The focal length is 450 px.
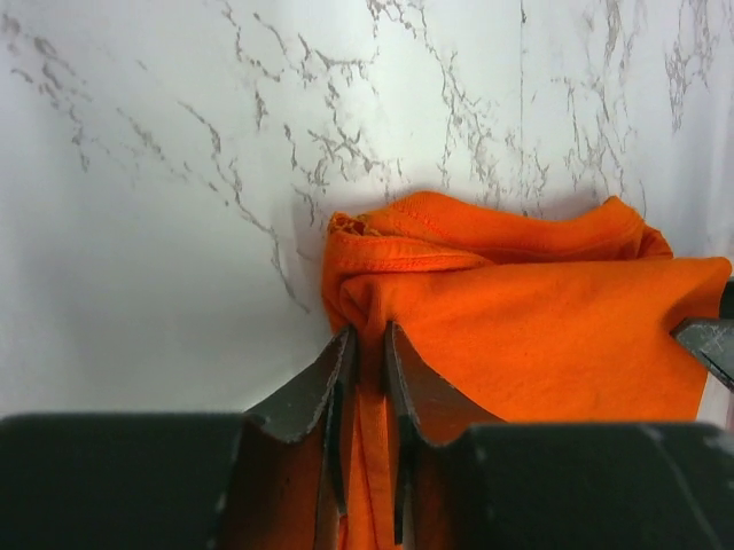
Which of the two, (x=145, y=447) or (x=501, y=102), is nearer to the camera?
(x=145, y=447)

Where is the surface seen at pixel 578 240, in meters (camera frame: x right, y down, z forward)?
(0.095, -0.017, 0.207)

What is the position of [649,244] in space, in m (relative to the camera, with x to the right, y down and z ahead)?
(0.149, -0.017, 0.240)

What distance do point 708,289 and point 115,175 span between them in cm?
26.3

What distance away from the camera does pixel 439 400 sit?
0.278 feet

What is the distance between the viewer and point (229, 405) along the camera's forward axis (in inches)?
5.37

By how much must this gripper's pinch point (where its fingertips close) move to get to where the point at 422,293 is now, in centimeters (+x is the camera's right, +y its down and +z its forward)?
(1.8, -1.3, 0.5)

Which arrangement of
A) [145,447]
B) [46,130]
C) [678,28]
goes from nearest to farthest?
[145,447] < [46,130] < [678,28]

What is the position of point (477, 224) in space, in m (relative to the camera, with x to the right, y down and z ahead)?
(0.040, -0.020, 0.173)

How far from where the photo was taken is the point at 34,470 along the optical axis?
0.03m

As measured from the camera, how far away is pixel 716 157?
32.0 centimetres

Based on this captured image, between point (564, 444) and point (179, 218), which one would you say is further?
point (179, 218)

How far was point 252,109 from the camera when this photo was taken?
127 millimetres

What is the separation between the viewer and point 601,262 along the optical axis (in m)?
0.20

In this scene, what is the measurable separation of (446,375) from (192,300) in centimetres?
9.7

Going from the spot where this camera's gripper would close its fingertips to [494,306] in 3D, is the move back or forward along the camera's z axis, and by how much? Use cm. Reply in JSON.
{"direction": "forward", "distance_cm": 2.5}

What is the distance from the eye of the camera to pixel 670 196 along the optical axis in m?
0.29

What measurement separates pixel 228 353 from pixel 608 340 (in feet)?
0.56

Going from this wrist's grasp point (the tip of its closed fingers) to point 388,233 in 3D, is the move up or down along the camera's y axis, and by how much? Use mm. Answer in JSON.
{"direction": "up", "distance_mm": 33}

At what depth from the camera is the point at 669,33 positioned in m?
0.25

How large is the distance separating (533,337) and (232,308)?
124 mm

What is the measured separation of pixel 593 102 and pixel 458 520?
0.23m

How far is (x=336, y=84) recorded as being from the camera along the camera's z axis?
0.14m

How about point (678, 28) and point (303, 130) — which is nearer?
point (303, 130)

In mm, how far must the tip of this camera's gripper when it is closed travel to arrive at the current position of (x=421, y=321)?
21

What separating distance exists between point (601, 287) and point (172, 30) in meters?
0.19

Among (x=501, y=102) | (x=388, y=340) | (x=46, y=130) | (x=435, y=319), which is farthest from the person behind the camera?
(x=501, y=102)
